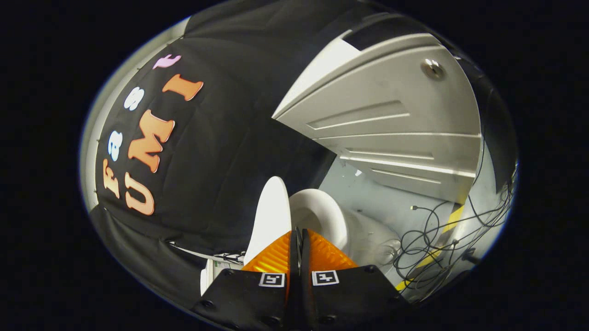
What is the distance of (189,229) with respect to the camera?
0.879 metres

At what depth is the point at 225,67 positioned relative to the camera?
0.677m

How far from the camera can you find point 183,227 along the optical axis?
85.3cm

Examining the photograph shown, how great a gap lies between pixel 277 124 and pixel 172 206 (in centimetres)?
102.1

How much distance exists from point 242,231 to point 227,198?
378mm

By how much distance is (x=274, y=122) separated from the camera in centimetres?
93.5

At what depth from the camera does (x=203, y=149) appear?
0.783m

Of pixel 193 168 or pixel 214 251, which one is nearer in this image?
pixel 193 168

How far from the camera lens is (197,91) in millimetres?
654

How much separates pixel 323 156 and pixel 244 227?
91.2 cm

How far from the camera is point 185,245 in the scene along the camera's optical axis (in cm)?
88.1

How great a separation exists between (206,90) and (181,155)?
0.495 meters

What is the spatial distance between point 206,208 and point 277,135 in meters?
0.773

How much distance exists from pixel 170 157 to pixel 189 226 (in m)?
0.625

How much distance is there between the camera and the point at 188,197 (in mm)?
816

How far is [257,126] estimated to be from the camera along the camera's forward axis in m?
0.897

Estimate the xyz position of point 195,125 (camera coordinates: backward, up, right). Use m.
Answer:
(-0.721, 0.321, -0.628)

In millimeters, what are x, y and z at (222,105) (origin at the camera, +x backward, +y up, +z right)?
(-762, 466, -469)

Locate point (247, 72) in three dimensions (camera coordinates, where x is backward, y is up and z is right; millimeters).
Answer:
(-752, 757, -345)

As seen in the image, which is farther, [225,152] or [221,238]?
[221,238]
